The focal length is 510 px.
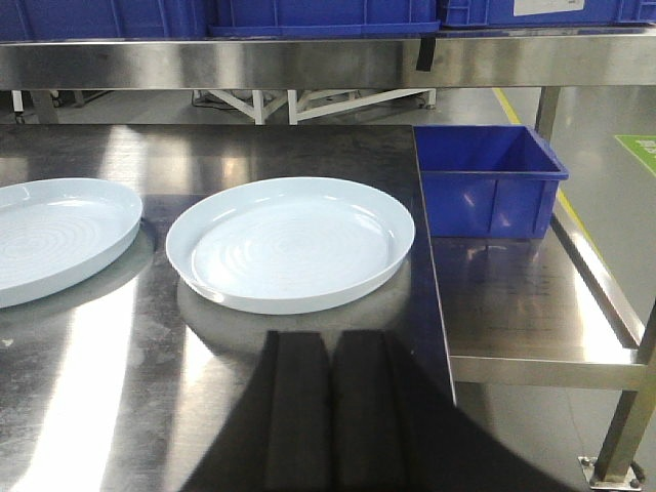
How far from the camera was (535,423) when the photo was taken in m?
1.17

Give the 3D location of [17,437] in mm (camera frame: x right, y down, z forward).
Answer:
(-151, 101, 248)

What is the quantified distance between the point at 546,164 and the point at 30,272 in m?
1.06

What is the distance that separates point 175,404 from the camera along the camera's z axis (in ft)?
0.87

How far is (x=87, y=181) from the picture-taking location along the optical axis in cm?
48.8

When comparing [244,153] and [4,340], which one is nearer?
[4,340]

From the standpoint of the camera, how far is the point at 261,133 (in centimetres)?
65.0

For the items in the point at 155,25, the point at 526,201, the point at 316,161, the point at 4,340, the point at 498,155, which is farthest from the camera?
the point at 498,155

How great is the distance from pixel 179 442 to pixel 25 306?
6.89 inches

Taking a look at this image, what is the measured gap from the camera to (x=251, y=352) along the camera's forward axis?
29.8 centimetres

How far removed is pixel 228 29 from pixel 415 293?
0.61 metres

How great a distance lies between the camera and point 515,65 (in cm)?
61.0

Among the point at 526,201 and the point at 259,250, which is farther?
the point at 526,201

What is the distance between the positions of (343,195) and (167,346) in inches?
8.46

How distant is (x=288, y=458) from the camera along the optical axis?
0.08 m

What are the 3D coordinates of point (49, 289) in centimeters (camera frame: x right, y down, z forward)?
(-19.2, 4.2, 35.2)

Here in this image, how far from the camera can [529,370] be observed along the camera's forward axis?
84.6 cm

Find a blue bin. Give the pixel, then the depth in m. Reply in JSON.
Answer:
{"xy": [487, 174], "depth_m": 1.111}
